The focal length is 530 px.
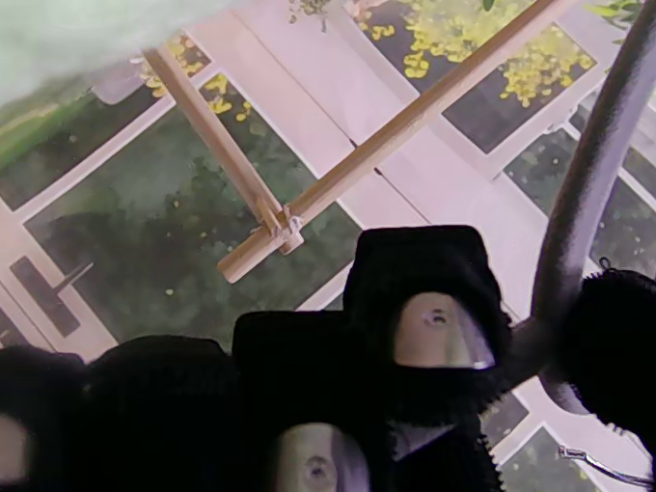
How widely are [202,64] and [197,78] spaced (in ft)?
0.050

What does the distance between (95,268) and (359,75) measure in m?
0.283

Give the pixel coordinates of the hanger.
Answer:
[626,133]

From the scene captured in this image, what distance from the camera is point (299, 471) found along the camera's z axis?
0.234ft

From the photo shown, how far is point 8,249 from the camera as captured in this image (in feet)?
1.365

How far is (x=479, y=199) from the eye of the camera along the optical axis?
1.517 ft

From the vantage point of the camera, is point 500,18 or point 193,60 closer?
point 193,60

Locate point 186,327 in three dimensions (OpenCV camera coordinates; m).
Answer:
(-0.114, 0.066, 0.417)

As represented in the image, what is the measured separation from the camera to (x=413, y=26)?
0.503 meters

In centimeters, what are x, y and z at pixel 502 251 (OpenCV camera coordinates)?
(14.7, 0.5, 45.6)

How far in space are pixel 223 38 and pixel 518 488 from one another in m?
0.457

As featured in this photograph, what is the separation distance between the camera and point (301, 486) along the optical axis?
7.0 centimetres

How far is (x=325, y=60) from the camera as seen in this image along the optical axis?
0.476m

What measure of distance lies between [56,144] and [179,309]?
177 mm

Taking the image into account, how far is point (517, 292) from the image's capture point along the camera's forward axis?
0.454 metres

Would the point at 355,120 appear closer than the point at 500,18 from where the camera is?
Yes

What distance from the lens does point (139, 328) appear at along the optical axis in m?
0.414
